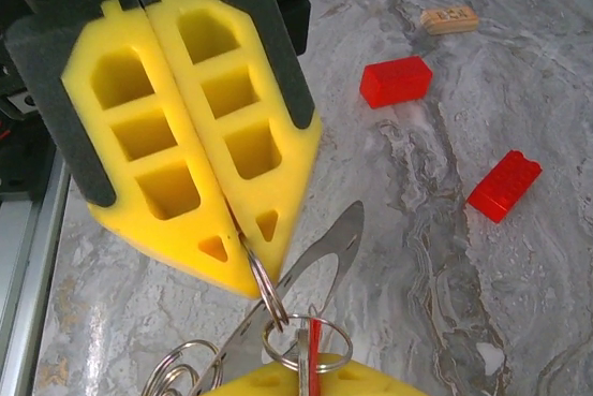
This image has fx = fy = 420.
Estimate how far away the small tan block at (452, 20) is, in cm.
49.4
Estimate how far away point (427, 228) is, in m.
0.335
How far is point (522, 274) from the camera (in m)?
0.319
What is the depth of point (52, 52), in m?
0.079
